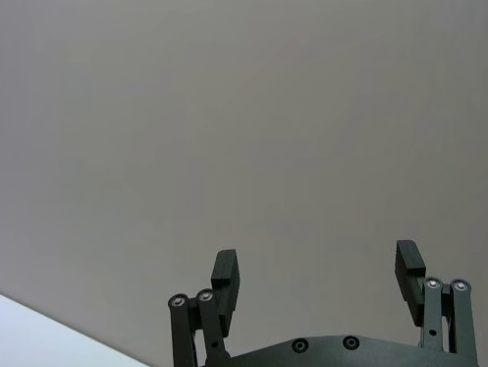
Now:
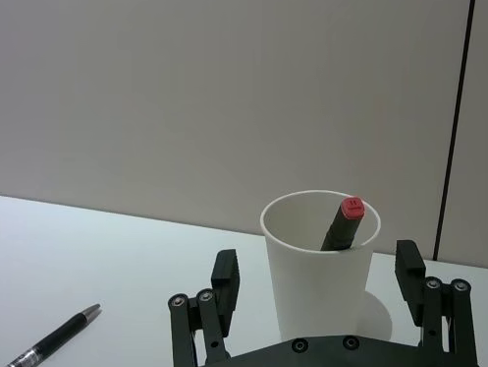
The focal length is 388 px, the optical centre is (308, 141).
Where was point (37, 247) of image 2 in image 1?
out of view
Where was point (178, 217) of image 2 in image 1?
[155, 361]
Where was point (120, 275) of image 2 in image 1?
out of view
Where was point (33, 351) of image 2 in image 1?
out of view
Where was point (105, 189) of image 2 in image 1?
[82, 299]
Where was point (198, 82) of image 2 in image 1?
[231, 202]
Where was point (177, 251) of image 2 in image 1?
out of view
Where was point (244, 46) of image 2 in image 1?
[294, 176]
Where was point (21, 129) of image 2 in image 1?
[19, 204]
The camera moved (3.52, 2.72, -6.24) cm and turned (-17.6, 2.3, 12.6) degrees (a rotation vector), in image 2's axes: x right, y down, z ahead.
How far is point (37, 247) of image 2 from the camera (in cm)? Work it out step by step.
In image 1: out of view, so can't triangulate
Depth ≈ 43.7 cm
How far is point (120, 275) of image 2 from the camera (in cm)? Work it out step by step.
In image 1: out of view, so can't triangulate
Depth ≈ 39.7 cm
